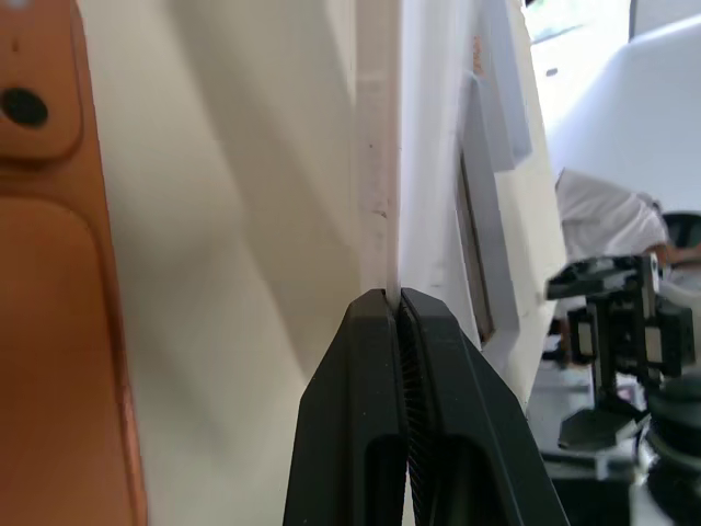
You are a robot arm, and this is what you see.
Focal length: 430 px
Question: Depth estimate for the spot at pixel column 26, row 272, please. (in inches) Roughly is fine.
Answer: 3 inches

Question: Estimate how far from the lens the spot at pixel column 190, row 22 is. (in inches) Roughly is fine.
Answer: 5 inches

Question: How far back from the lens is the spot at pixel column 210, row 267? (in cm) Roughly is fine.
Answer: 12 centimeters

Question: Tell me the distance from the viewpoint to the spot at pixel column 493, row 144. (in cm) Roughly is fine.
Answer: 35 centimeters

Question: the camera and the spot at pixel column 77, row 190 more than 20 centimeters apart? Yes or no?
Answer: no

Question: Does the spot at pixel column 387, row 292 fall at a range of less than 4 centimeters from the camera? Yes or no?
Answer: no

